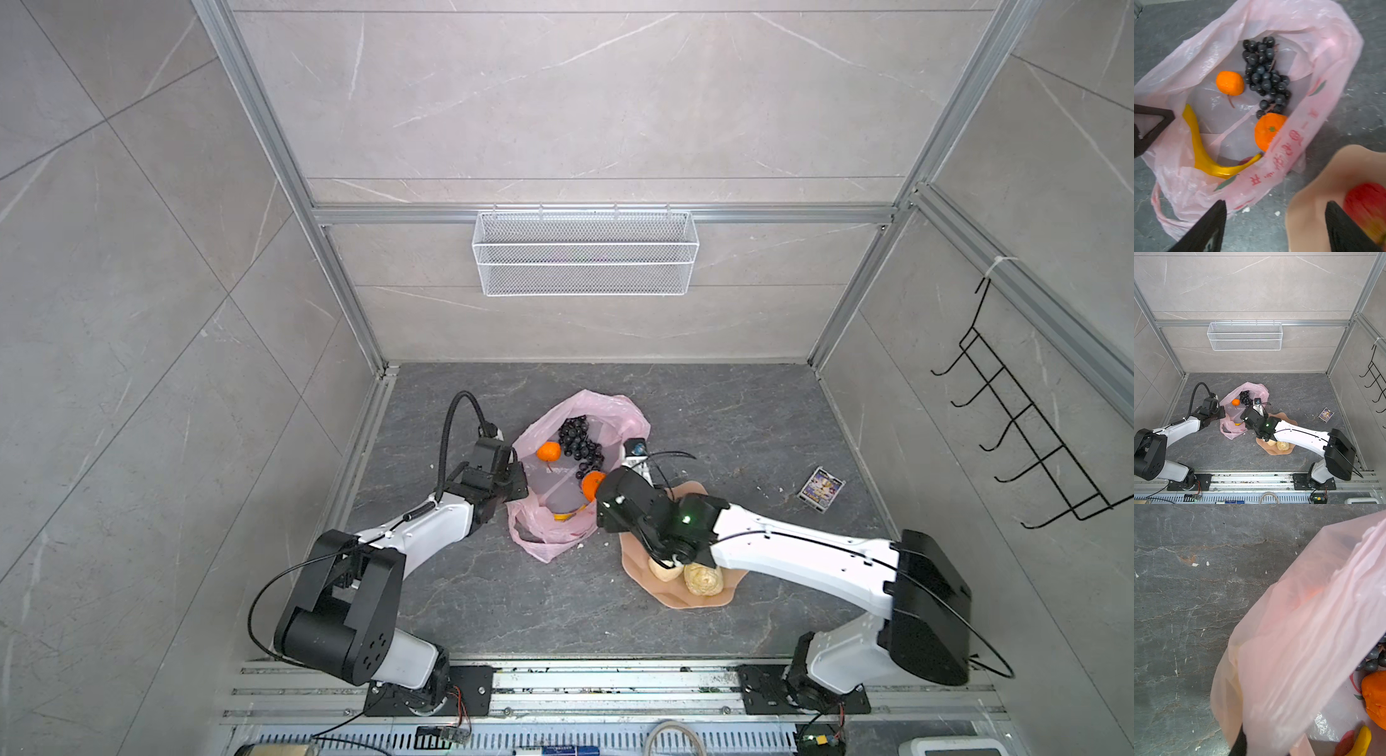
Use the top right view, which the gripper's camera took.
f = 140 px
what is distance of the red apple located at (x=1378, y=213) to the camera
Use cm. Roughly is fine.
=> 13 cm
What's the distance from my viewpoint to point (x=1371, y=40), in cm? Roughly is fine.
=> 27 cm
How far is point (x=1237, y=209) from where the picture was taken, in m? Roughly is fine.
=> 0.20 m
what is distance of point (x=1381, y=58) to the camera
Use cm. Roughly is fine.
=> 26 cm
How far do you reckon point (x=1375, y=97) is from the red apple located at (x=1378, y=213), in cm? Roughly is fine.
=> 19 cm
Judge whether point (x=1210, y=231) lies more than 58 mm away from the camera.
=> yep
